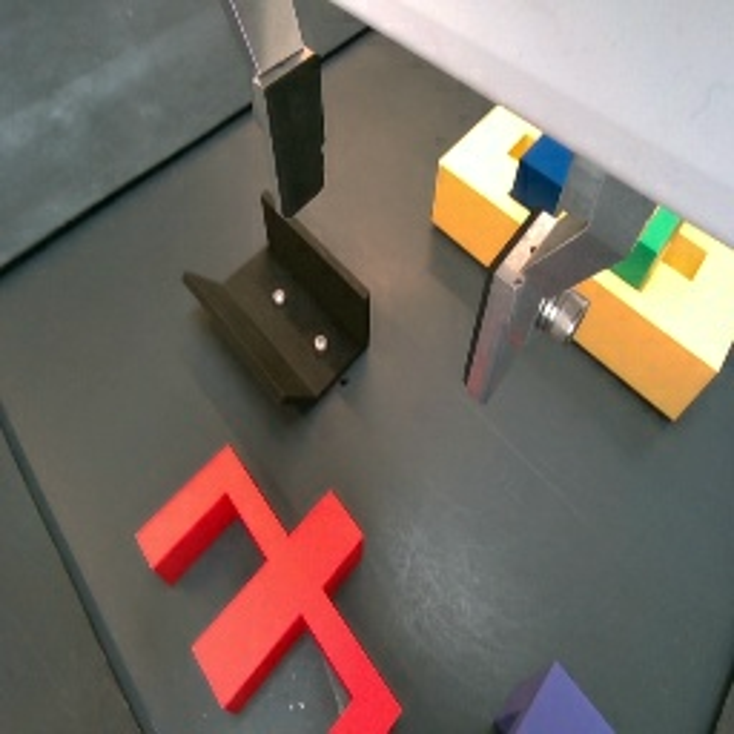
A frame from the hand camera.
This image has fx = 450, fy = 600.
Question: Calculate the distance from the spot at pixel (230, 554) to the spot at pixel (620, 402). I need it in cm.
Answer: Roughly 29.6 centimeters

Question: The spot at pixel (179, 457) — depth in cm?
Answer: Roughly 31.9 centimeters

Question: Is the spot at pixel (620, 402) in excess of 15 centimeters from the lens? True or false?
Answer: True

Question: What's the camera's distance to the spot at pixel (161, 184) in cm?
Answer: Roughly 44.3 centimeters

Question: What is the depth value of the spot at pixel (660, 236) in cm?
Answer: Roughly 30.3 centimeters

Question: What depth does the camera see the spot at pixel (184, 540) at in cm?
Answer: Roughly 26.8 centimeters

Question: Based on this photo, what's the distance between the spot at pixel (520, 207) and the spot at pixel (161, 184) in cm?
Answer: Roughly 33.9 centimeters

